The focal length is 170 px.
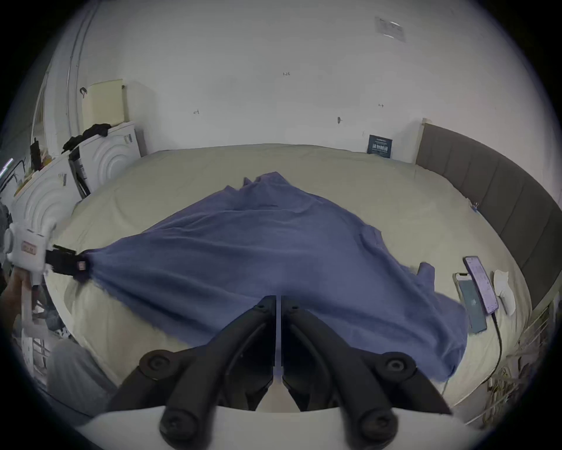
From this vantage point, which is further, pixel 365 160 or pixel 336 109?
pixel 336 109

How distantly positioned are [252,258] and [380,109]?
1169 mm

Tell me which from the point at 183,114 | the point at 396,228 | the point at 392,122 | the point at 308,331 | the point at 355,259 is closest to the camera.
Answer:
the point at 308,331

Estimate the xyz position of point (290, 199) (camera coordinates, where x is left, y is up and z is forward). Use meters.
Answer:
(-0.022, 0.060, 0.376)

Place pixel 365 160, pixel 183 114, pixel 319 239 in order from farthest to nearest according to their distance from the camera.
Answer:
pixel 183 114 > pixel 365 160 > pixel 319 239

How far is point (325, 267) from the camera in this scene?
9.33 inches

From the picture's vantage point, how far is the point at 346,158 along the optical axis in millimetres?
710

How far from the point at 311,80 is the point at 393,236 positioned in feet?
3.282

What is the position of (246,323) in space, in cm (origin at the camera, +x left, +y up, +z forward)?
(1.7, -5.0, 7.4)

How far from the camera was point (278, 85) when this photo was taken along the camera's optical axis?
0.786 m

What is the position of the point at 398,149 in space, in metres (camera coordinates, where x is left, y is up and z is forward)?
(-0.824, 0.530, 0.903)

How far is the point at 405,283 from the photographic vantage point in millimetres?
202

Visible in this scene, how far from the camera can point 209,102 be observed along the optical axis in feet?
2.860

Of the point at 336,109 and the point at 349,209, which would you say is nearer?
the point at 349,209

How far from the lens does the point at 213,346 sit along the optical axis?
0.178 feet

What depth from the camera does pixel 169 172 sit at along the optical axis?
590 mm

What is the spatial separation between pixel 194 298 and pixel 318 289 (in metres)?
0.167

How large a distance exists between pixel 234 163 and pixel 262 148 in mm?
280

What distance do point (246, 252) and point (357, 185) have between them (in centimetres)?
41.0

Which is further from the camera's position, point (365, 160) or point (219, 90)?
point (219, 90)

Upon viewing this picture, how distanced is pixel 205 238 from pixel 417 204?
57.4 cm

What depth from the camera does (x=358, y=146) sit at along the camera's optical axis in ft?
3.130

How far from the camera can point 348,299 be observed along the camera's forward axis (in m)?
0.197
